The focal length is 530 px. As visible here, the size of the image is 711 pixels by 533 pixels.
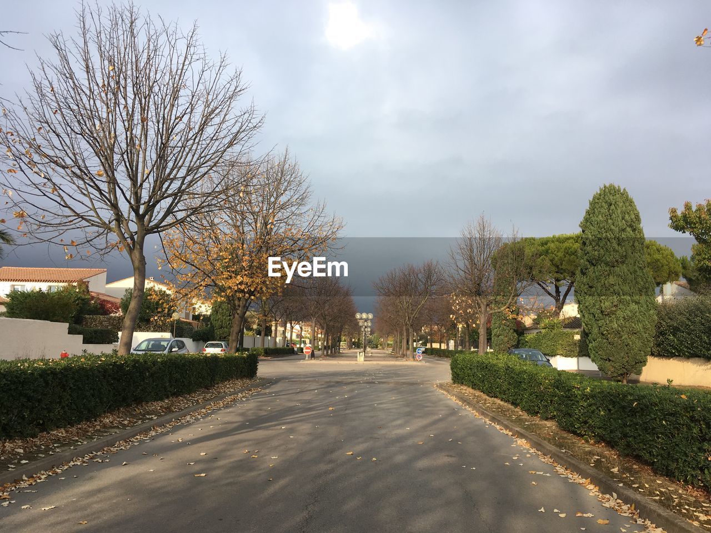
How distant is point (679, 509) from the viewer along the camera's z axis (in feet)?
17.4

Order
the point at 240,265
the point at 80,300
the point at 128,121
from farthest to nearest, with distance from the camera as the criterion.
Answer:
the point at 80,300
the point at 240,265
the point at 128,121

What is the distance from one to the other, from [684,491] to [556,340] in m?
36.1

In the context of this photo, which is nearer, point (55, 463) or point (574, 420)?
point (55, 463)

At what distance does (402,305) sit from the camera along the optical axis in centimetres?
5981

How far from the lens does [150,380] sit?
12141 millimetres

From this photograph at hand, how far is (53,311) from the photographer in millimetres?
29547

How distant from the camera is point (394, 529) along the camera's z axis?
4.86 meters

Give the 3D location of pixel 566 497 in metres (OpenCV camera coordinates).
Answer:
(2.46, 2.69, 6.16)

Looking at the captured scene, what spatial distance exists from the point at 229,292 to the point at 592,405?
594 inches

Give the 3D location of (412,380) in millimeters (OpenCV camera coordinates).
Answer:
(2737, 5487, 25438)

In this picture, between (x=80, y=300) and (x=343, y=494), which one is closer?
(x=343, y=494)

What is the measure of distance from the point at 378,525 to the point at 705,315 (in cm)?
2186

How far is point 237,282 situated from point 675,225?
2404 cm

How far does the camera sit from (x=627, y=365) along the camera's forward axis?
17672 mm

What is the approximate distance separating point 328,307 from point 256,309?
12.7m

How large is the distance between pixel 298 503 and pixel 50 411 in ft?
15.6

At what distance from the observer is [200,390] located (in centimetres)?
1633

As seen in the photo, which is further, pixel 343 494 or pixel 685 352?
pixel 685 352

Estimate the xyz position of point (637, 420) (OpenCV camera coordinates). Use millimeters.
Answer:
(3745, 2036, 7016)

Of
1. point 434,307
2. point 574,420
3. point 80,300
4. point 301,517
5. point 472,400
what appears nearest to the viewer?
point 301,517

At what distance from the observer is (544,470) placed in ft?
24.6

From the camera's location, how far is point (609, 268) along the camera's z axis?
17984mm
